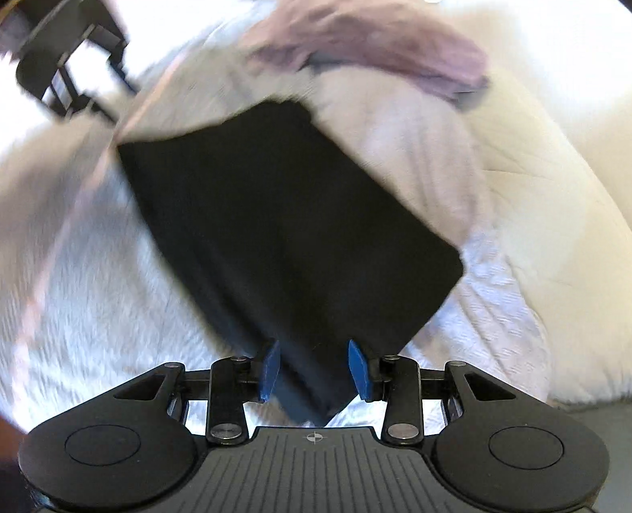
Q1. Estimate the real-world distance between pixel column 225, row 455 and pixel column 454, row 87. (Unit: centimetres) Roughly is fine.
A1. around 70 cm

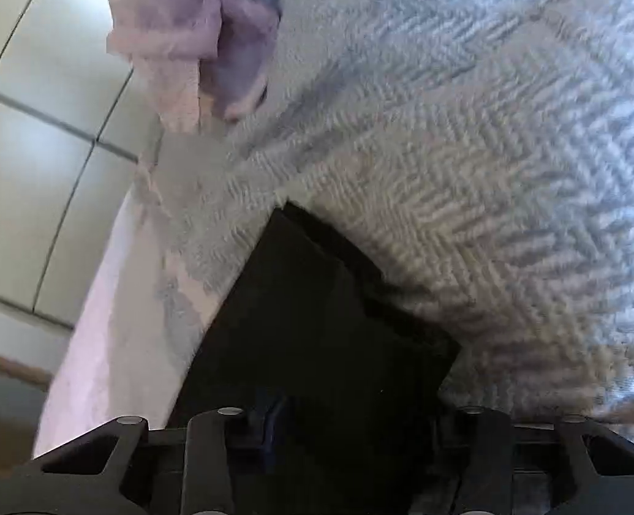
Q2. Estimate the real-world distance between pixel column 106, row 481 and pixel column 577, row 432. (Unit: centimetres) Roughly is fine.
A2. around 9 cm

